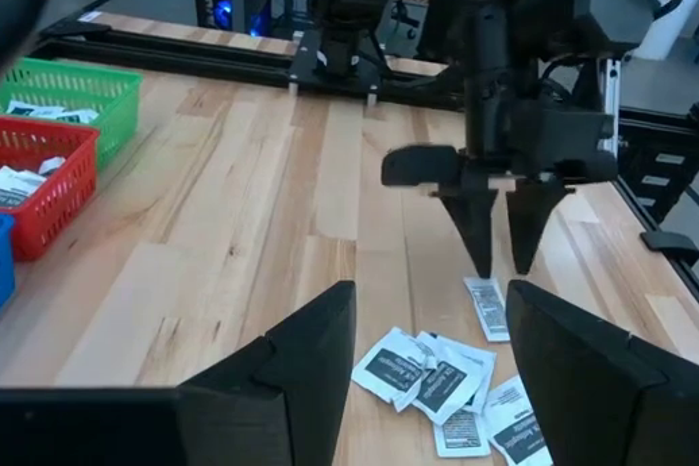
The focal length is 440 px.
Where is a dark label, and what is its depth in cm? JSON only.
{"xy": [393, 369], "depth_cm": 29.6}
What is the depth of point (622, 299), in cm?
38.9
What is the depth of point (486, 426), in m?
0.278
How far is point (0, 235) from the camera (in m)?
0.260
